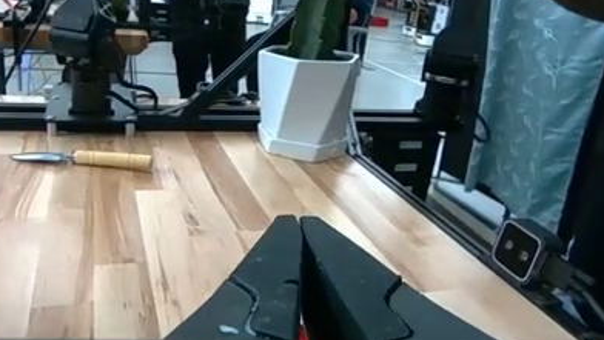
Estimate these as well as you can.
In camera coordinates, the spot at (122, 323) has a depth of 0.345 meters.
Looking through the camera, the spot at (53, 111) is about 0.697 meters away.
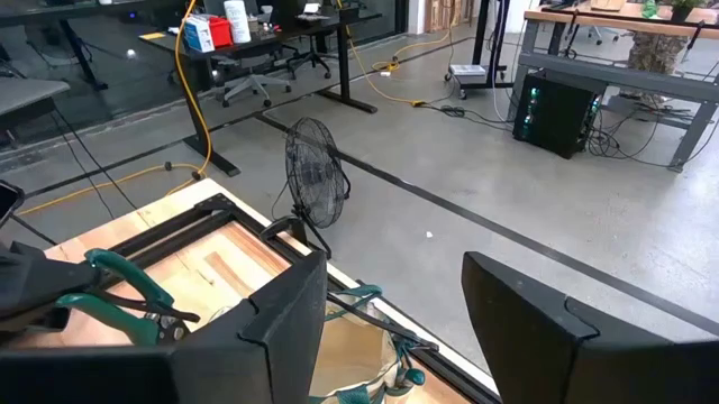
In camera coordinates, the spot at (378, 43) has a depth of 5.102 meters.
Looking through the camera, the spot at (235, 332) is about 0.060 meters away.
